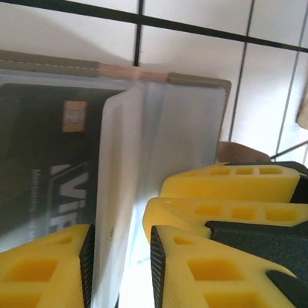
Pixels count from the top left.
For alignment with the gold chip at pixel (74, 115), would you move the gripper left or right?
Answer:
left
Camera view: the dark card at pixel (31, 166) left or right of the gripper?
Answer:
left
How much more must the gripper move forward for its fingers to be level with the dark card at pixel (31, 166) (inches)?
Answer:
0.6 in
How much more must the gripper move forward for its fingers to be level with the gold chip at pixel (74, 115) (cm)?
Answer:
2.9 cm
